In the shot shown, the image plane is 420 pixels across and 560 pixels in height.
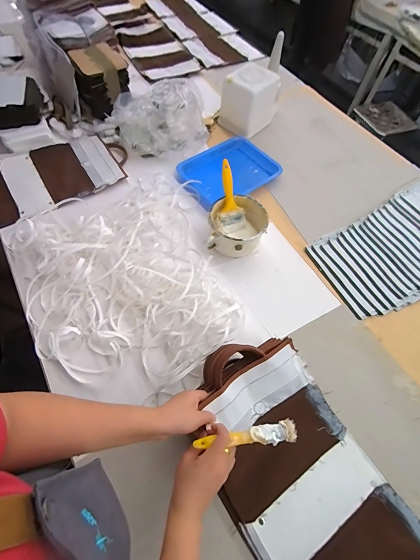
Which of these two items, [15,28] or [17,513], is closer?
[17,513]

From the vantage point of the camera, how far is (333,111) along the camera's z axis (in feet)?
3.74

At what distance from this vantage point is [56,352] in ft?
1.84

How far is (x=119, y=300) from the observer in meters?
0.65

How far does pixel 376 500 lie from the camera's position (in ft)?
1.62

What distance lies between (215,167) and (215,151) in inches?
2.17

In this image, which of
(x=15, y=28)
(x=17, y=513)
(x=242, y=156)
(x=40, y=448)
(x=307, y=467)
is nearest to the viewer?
(x=17, y=513)

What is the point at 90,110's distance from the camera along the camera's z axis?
3.161ft

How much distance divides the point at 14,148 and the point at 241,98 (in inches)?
29.13

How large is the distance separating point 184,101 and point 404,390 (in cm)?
96.1

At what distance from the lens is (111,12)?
4.957 ft

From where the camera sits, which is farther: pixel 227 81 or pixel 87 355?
pixel 227 81

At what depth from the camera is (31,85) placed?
2.955 ft

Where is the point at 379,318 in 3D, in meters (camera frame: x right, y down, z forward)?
(0.418, 0.096, 0.695)

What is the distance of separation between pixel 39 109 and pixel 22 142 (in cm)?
11.5

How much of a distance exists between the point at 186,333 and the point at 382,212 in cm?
69.5

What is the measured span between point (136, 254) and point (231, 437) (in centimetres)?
46.3

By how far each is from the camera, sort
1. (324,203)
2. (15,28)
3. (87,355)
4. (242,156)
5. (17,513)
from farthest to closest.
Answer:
(15,28) > (242,156) > (324,203) > (87,355) > (17,513)

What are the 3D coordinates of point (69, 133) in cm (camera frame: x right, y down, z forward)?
(-47.9, -49.9, 95.8)

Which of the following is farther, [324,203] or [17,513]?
[324,203]

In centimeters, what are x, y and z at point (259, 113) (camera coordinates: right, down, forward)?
(17.0, -57.4, 97.2)

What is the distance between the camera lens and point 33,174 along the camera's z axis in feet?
2.84

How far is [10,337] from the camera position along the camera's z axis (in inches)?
49.01
